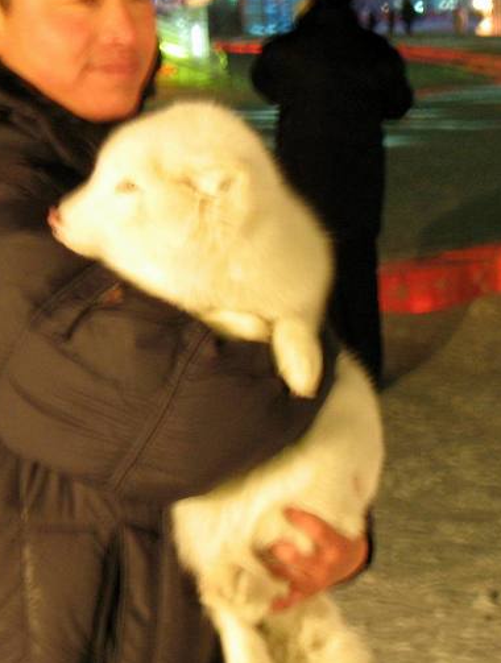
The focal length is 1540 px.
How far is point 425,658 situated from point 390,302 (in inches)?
203

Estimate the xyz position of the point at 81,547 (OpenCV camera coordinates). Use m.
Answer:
(-0.19, 0.25, 1.76)

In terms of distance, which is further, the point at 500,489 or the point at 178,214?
the point at 500,489

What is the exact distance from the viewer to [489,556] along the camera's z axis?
17.5ft

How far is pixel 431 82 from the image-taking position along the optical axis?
106ft

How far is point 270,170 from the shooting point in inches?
79.5

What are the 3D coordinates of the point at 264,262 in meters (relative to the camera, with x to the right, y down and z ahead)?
(0.02, -0.08, 1.91)

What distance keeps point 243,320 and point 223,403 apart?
7.1 inches

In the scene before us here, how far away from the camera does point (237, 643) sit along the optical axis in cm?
186

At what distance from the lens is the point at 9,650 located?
180 cm

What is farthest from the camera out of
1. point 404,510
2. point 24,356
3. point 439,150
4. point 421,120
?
point 421,120

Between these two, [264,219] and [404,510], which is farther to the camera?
[404,510]

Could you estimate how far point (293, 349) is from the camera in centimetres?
182

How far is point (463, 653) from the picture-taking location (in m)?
4.48

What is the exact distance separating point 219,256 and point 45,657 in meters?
0.52

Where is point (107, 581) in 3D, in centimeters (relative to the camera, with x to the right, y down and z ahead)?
(-17, 29, 178)

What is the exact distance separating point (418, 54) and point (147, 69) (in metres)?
40.3

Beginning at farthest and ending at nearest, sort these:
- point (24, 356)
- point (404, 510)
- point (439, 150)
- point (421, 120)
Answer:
point (421, 120) > point (439, 150) > point (404, 510) > point (24, 356)

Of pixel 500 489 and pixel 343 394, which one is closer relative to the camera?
pixel 343 394

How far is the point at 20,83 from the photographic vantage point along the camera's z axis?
1.96m

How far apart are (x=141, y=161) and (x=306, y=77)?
5.29m

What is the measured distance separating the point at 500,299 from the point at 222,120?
302 inches

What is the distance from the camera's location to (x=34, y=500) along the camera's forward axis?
5.78ft
